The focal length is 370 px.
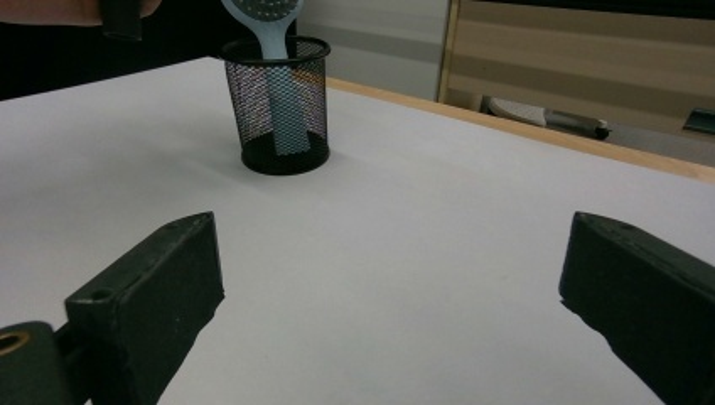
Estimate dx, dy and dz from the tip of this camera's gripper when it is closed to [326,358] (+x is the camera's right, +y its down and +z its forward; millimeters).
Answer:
(-24, 70, 66)

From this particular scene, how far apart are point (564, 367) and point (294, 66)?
0.253 metres

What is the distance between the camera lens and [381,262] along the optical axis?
234mm

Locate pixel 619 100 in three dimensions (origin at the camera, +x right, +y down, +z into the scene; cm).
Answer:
(86.5, -33.4, 119.7)

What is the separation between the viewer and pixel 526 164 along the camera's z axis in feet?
1.136

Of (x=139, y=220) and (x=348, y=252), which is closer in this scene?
(x=348, y=252)

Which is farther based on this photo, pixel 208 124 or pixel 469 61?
pixel 469 61

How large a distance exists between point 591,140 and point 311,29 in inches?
59.86

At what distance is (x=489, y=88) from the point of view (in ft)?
4.667

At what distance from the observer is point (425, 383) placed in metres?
0.169

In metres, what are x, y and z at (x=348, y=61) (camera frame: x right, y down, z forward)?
(-0.039, -0.636, 1.661)

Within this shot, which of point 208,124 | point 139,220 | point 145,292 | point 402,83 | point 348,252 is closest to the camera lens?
point 145,292

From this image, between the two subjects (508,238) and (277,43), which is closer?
(508,238)

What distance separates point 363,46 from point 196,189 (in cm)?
145.3

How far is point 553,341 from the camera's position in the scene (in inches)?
7.44

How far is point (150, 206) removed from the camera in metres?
0.279

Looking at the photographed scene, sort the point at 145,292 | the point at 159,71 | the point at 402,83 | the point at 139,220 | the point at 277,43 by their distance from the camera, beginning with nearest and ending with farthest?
the point at 145,292
the point at 139,220
the point at 277,43
the point at 159,71
the point at 402,83

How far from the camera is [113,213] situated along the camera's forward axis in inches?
10.62

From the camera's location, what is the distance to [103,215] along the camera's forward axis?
268 mm

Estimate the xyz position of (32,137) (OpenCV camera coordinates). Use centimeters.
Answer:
(-33.1, -6.6, 37.1)

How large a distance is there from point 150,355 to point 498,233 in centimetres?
24.0

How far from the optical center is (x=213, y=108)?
0.448 metres

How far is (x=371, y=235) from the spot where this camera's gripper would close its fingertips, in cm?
14.5

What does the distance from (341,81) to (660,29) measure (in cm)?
104.4

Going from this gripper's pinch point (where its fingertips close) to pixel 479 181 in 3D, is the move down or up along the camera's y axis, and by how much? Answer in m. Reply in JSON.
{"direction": "up", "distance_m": 0.024}

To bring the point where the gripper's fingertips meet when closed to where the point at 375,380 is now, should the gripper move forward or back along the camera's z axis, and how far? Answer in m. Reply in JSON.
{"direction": "forward", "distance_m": 0.058}

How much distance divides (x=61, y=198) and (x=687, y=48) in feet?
4.784
